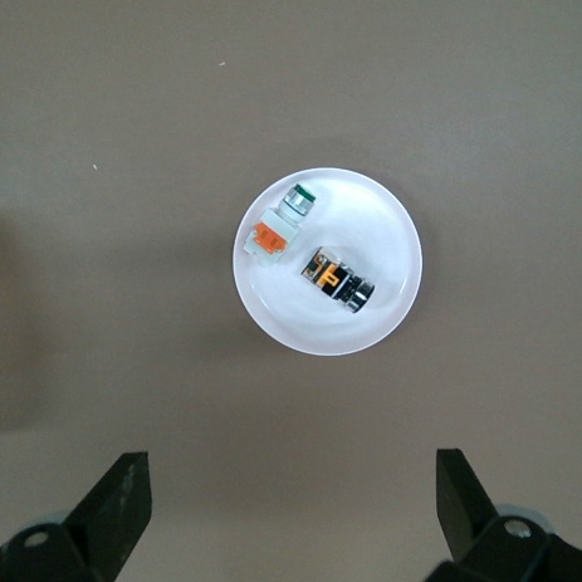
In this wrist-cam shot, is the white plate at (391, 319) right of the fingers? yes
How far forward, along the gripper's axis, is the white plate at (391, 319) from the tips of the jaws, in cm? approx. 31.8 cm
